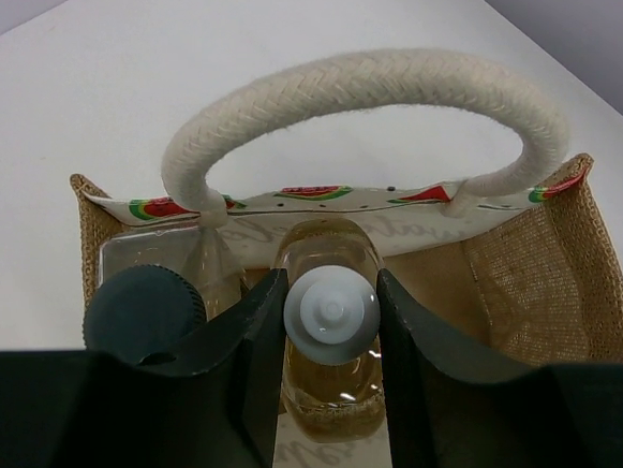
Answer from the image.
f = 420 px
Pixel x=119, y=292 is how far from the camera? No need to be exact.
14 cm
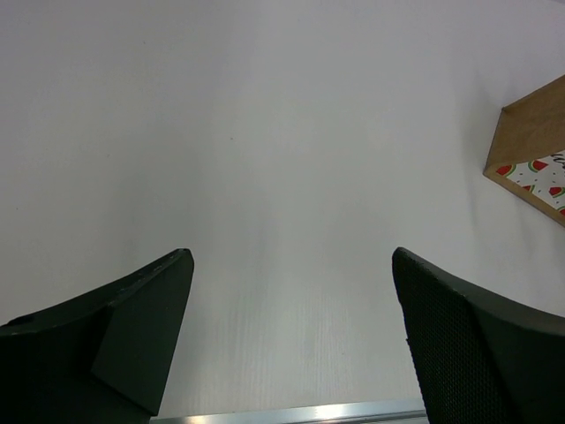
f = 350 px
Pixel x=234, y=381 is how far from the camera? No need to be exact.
35 cm
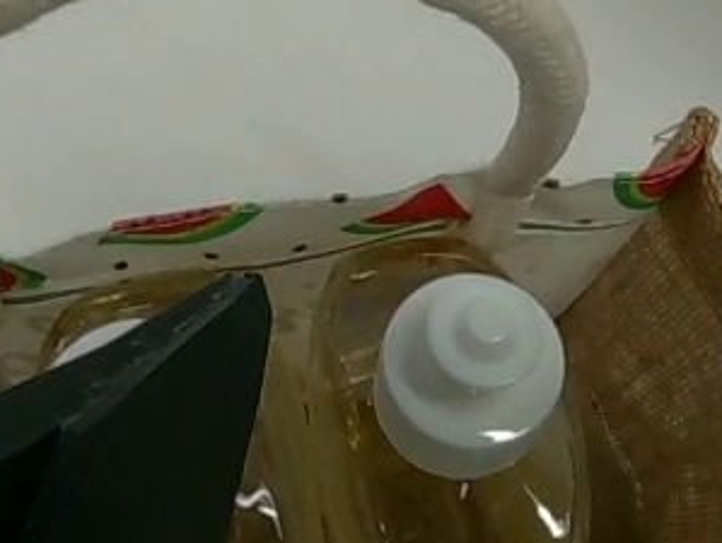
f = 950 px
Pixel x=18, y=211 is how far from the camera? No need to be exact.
37 cm
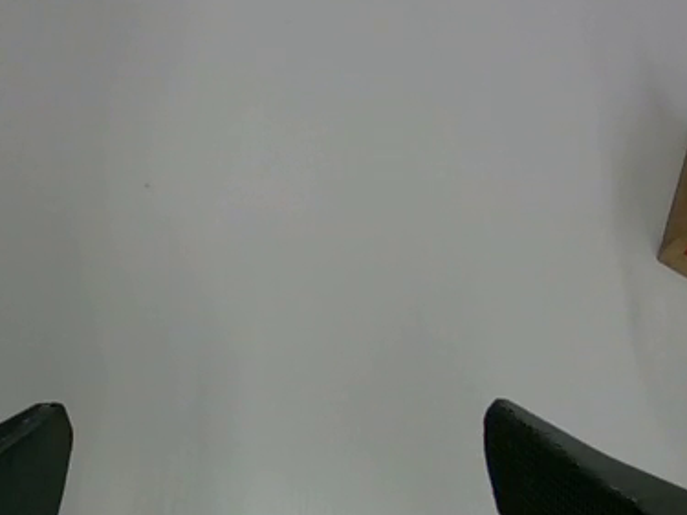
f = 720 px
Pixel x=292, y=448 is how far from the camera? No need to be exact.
40 cm
